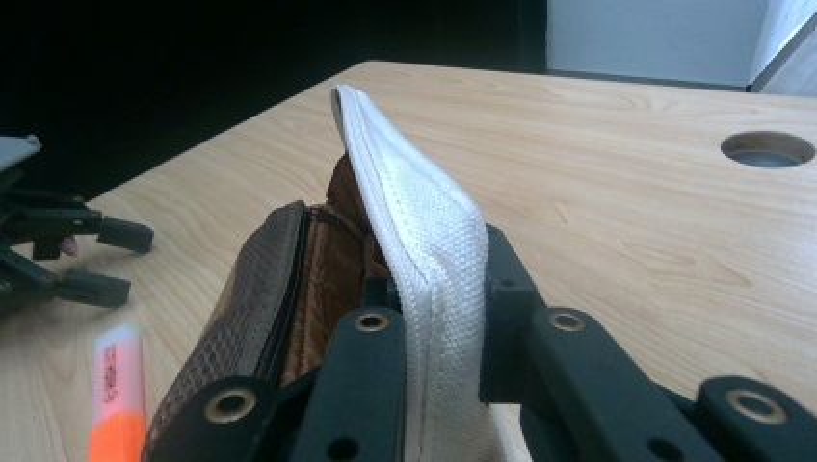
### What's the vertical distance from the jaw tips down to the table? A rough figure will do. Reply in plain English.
The drop is 11 cm.

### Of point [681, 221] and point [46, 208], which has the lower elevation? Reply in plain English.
It's point [681, 221].

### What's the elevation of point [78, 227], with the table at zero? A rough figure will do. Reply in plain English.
Its height is 4 cm.

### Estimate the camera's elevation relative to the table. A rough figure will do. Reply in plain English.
It's 18 cm up.

